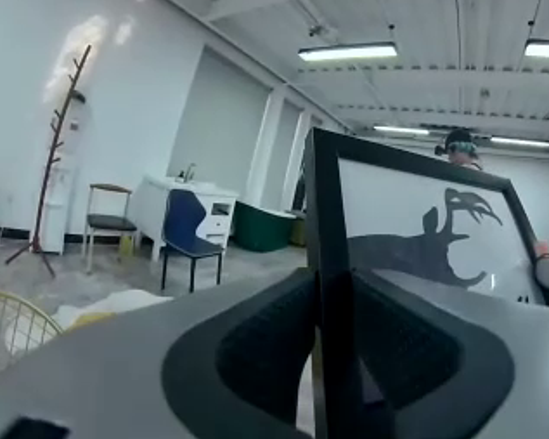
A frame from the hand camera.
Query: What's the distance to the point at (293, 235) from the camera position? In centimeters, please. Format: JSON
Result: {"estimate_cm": 440.0}
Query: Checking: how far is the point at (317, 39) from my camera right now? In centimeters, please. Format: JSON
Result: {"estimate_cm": 265.3}
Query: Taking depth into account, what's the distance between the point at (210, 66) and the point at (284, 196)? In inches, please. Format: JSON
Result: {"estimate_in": 105.4}
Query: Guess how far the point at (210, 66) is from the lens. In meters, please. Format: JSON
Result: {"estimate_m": 3.035}
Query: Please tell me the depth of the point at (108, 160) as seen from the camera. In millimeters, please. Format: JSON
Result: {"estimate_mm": 2488}
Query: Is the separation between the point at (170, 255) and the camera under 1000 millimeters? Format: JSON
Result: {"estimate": false}
